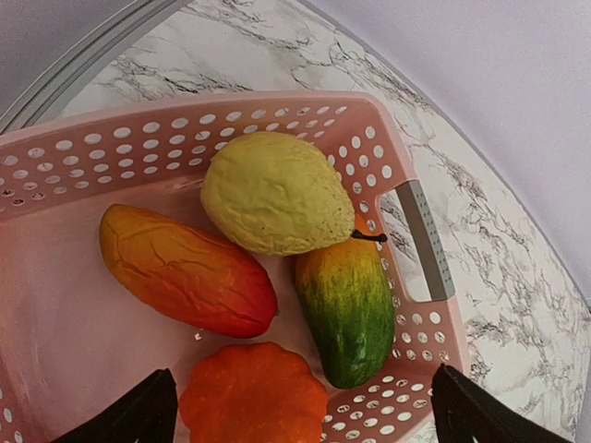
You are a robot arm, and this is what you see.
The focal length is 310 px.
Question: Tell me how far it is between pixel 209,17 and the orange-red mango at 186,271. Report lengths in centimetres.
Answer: 25.3 centimetres.

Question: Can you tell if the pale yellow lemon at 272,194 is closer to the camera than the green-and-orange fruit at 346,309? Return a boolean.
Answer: True

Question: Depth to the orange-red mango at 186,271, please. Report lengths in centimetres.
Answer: 14.9 centimetres.

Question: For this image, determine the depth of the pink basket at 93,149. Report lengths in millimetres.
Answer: 130 millimetres.

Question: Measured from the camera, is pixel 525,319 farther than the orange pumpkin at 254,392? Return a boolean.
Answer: True

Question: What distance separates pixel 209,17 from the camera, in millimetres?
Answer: 251 millimetres.

